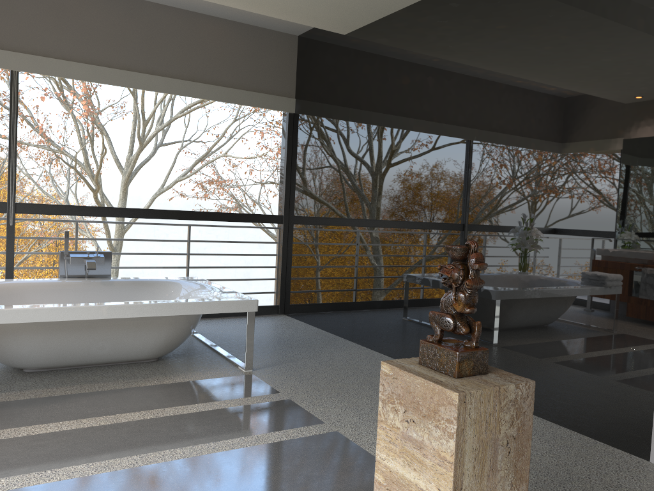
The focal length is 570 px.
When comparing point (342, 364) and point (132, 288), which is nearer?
point (342, 364)

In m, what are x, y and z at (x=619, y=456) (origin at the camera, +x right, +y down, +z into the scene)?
(1.46, 1.07, 2.81)

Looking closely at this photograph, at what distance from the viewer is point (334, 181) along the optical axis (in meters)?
5.34

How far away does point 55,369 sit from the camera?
3.74 metres

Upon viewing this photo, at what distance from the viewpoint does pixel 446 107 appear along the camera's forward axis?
405cm

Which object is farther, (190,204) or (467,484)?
(190,204)

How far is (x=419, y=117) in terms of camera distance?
4306mm

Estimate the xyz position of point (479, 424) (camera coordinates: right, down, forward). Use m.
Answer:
(0.39, 0.48, 1.46)

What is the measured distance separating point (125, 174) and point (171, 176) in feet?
36.9

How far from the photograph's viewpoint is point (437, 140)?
162 inches

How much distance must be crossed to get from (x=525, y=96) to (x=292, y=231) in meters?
3.14

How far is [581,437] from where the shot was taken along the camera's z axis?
304cm

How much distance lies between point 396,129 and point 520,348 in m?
1.99

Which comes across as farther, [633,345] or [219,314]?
[219,314]

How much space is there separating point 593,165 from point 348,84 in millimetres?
2659

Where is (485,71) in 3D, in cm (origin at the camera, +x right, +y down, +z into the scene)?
(105, -111, 374)

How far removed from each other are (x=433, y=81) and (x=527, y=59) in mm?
850

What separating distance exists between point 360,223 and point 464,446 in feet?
11.8

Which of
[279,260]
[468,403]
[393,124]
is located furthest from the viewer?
[279,260]

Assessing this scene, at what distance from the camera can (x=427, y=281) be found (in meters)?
4.19

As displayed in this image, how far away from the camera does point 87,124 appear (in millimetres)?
13971

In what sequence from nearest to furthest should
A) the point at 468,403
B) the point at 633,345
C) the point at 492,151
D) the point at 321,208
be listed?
the point at 468,403, the point at 633,345, the point at 492,151, the point at 321,208

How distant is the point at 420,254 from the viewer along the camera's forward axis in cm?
426
